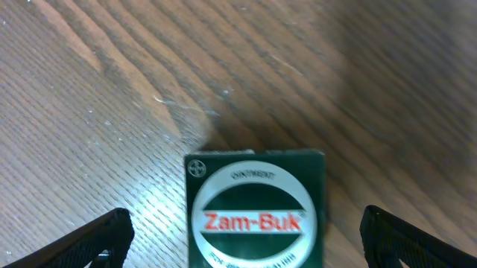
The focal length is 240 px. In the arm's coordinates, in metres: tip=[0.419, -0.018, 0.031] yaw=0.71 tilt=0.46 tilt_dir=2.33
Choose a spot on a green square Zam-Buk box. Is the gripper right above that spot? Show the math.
Green square Zam-Buk box: at (256, 193)
Where the gripper would land: (239, 209)
Gap right in the image ≈ 0.008 m
Gap up in the image ≈ 0.008 m
Image right, in the arm's axes = (cos(yaw), sin(yaw)) = (cos(0.71), sin(0.71)) = (0.758, 0.652)
Image up, in the arm's axes = (-sin(yaw), cos(yaw)) = (-0.652, 0.758)
Move = gap right × image right + gap up × image up = 0.008 × (0.758, 0.652) + 0.008 × (-0.652, 0.758) = (0.001, 0.011) m
New position = tip + move = (0.419, -0.018) + (0.001, 0.011) = (0.420, -0.007) m
Distance to move = √(0.001² + 0.011²) = 0.011 m
Lined up (within 0.02 m)? 0.011 < 0.02, so yes
